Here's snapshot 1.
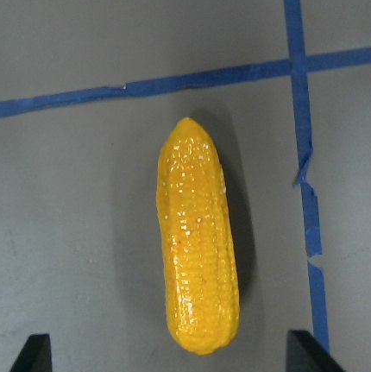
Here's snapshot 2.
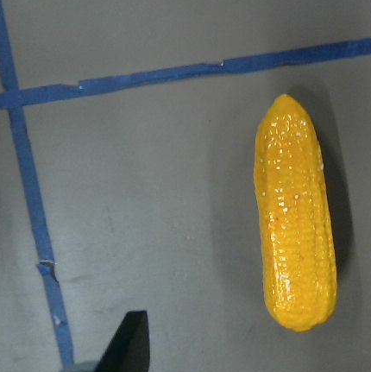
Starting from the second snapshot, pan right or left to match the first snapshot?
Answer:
right
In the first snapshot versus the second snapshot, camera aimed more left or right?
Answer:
right
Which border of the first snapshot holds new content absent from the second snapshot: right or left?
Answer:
right
